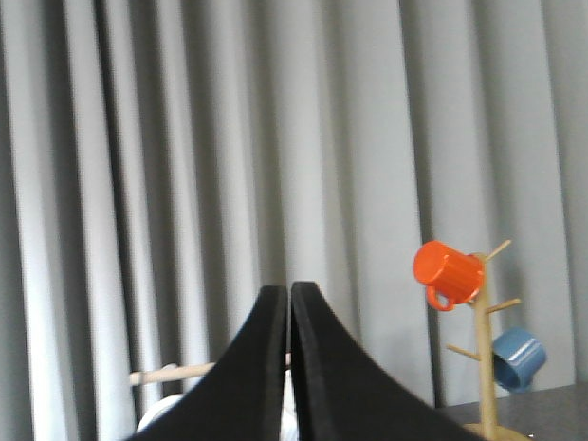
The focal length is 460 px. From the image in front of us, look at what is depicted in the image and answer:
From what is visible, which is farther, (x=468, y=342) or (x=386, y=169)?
(x=468, y=342)

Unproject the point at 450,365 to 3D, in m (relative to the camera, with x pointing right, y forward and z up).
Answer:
(0.279, 0.850, -0.259)

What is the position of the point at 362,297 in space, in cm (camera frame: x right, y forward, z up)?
(12.0, 81.8, -13.3)

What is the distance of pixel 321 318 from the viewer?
3.76 inches

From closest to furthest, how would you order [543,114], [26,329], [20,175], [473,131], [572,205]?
[20,175] < [26,329] < [473,131] < [543,114] < [572,205]

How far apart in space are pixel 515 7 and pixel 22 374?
1027 millimetres

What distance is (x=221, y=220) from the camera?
733mm

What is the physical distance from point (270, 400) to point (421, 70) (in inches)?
32.31

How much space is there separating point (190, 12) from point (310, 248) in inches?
16.25

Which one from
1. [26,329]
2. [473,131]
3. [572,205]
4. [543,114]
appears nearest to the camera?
[26,329]

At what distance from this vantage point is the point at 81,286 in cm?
70.8

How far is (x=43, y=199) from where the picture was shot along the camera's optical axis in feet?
2.141

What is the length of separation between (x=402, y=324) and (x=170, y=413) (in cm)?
78.4

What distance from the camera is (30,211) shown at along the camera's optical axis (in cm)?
65.2

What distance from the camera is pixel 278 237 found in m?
0.771

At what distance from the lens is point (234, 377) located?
0.075 m

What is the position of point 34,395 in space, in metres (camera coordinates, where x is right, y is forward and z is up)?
(-0.365, 0.674, -0.245)

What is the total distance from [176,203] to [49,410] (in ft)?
1.105

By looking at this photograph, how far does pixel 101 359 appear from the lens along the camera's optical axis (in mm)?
685

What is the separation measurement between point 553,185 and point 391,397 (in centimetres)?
94.3

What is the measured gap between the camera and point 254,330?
0.091 m

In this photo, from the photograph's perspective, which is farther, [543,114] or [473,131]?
[543,114]

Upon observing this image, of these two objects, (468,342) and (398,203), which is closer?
(398,203)
